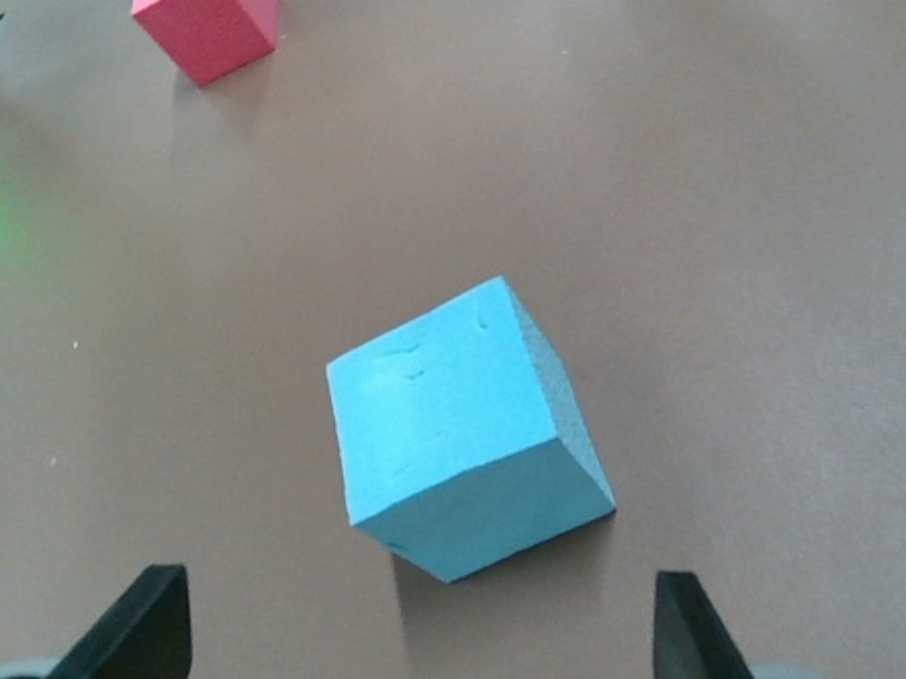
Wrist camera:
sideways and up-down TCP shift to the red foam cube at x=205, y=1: 14.5 centimetres left, then 19.6 centimetres up
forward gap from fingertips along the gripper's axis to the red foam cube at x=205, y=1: 31.4 centimetres
